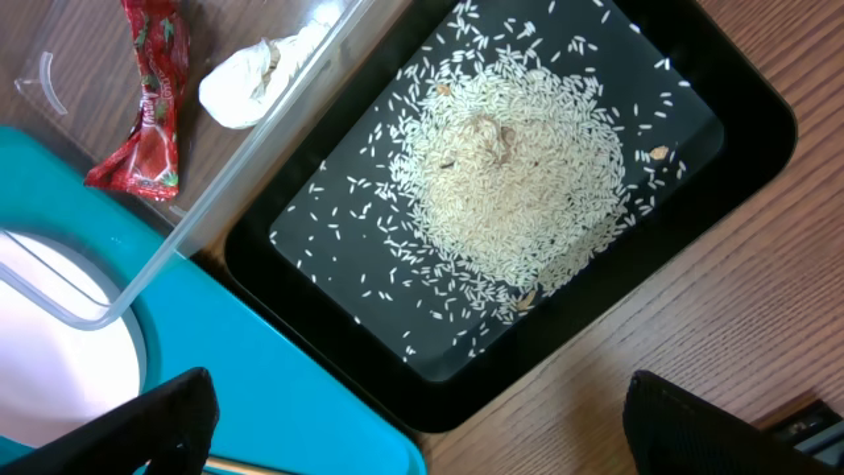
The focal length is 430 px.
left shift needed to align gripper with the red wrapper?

yes

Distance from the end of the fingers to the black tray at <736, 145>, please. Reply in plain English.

The Euclidean distance from the gripper fingertips to the black tray at <736, 145> is 24.6 centimetres.

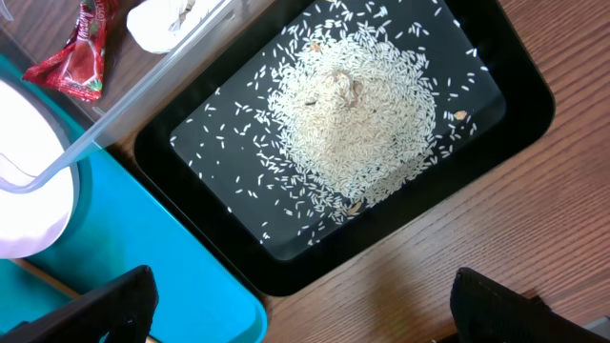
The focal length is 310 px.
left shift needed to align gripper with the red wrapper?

yes

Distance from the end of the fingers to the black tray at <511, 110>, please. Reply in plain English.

The Euclidean distance from the gripper fingertips to the black tray is 24.2 centimetres.

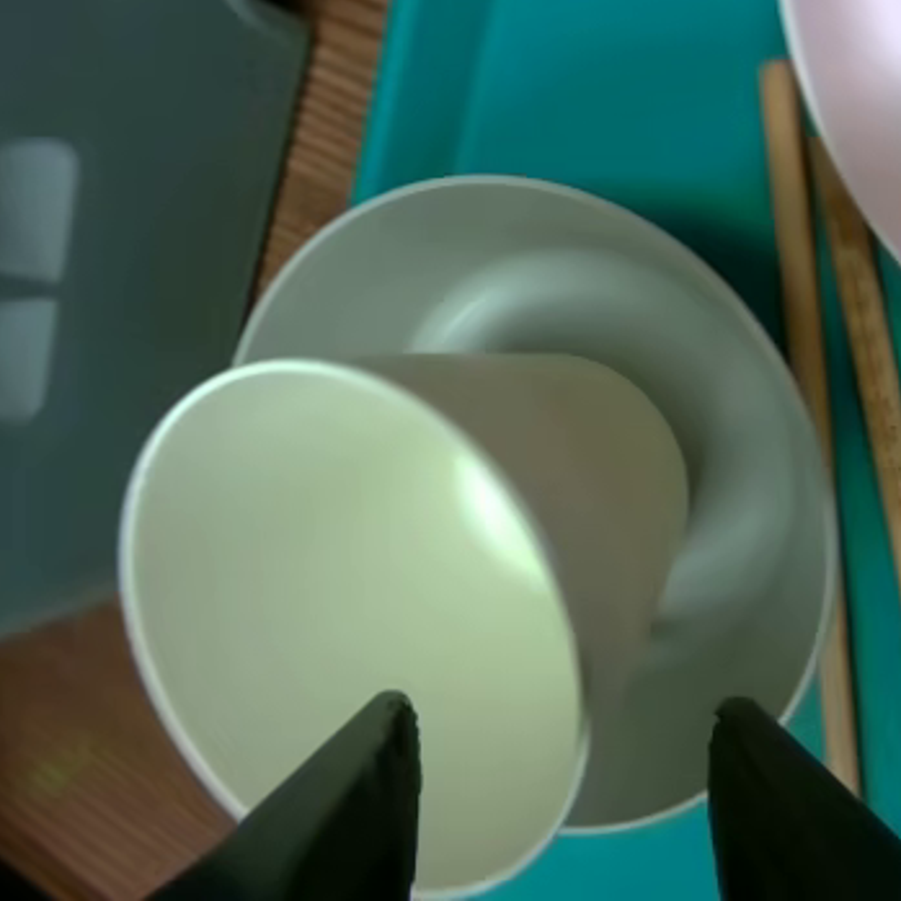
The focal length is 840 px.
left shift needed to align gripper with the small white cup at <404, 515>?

yes

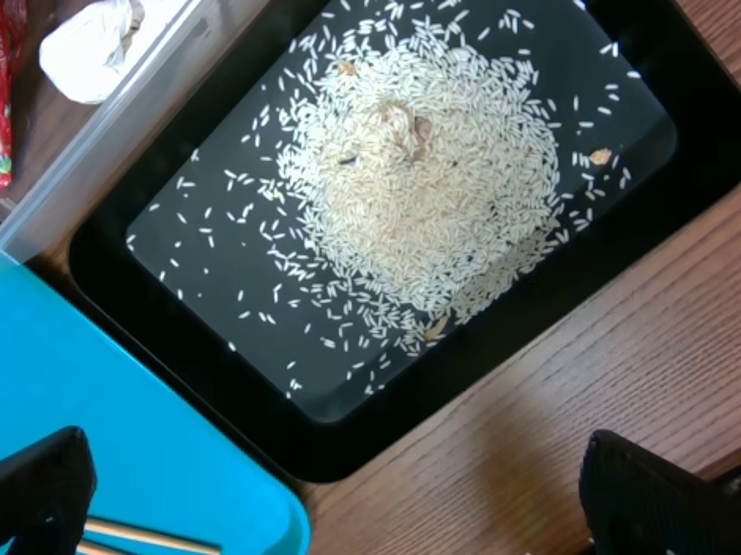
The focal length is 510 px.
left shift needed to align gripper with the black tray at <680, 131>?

no

